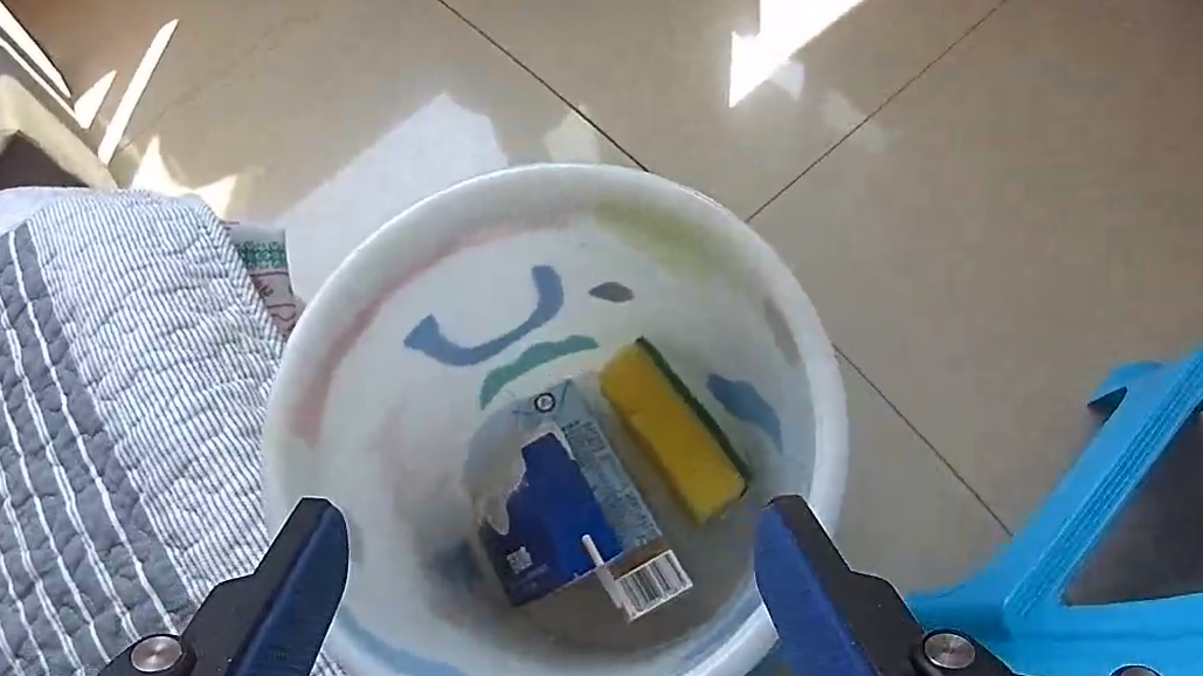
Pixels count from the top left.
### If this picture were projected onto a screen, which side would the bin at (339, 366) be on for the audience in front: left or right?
left

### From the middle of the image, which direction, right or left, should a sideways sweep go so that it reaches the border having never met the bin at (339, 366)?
right

